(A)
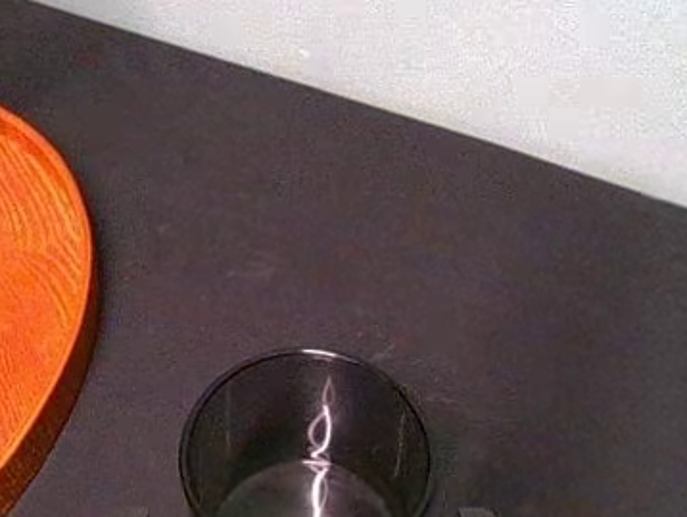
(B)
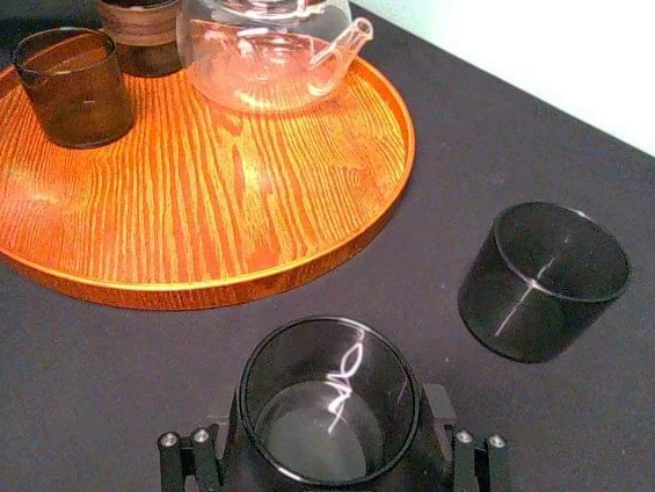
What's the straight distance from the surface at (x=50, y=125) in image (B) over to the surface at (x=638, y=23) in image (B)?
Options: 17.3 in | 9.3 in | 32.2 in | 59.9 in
17.3 in
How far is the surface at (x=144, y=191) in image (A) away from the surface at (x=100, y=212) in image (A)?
0.9 in
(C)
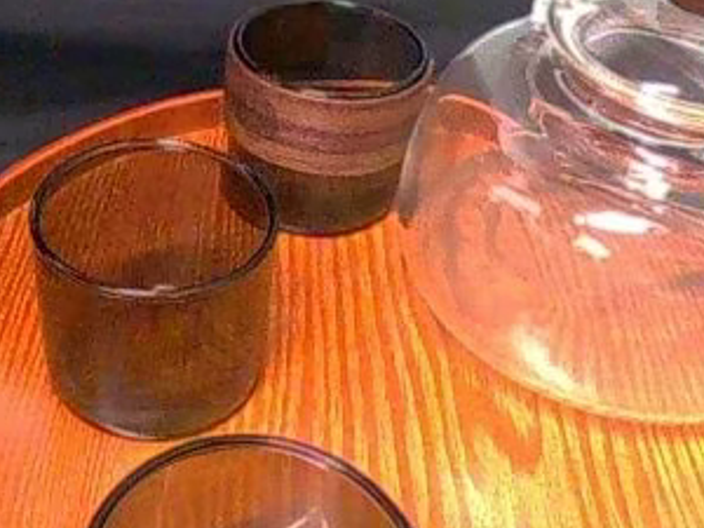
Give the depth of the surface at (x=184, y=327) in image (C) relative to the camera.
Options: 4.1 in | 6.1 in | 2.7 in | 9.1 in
9.1 in
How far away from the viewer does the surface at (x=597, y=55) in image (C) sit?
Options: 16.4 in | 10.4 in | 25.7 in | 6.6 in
10.4 in
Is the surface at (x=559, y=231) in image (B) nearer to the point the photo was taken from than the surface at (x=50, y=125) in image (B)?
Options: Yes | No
Yes
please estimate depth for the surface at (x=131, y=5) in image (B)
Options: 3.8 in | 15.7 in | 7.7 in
15.7 in
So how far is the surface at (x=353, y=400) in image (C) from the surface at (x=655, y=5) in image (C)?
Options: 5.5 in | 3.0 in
5.5 in
